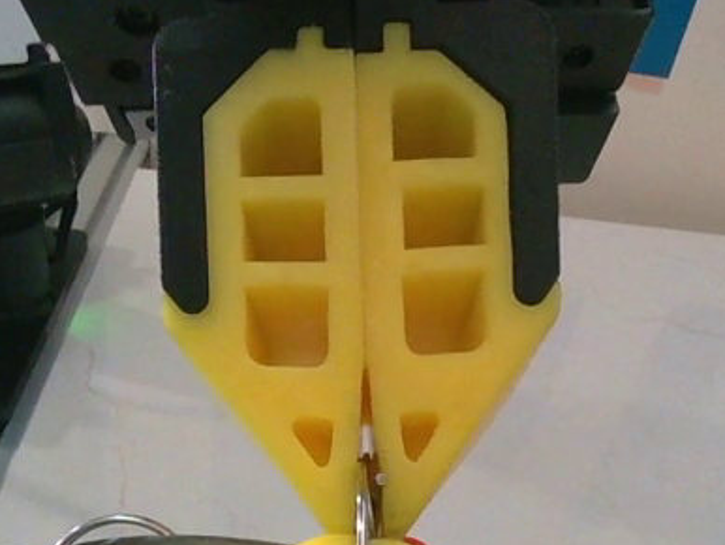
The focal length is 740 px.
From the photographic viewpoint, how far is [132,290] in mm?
479

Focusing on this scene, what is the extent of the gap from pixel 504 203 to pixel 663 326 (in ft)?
1.671

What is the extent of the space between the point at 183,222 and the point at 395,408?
0.035 m

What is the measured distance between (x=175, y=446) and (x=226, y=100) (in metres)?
0.298

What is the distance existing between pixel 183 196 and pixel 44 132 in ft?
0.996

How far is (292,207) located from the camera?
3.71 inches

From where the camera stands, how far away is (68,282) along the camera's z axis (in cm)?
46.8

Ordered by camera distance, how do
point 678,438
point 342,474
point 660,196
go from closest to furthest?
point 342,474 < point 678,438 < point 660,196

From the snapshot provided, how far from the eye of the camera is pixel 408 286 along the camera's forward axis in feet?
0.310

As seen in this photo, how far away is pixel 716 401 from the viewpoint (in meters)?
0.477

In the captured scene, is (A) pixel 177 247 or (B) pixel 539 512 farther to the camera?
(B) pixel 539 512

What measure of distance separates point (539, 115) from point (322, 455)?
5.1cm

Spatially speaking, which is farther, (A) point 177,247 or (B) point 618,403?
(B) point 618,403

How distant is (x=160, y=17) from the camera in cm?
11.5

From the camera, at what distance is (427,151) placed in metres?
0.105

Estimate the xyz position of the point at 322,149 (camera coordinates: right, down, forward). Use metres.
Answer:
(-0.005, -0.016, 0.100)

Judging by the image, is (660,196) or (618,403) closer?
(618,403)

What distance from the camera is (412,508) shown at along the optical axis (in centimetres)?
9.2

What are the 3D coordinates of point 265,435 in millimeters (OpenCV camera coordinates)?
(-12, 20, 91)

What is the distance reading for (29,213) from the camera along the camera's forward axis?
38.8 cm

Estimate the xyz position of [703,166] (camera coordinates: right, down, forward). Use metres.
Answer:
(0.356, -0.110, 0.777)

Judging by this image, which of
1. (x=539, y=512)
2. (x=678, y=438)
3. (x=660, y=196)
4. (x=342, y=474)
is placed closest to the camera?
(x=342, y=474)

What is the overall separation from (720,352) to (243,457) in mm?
365
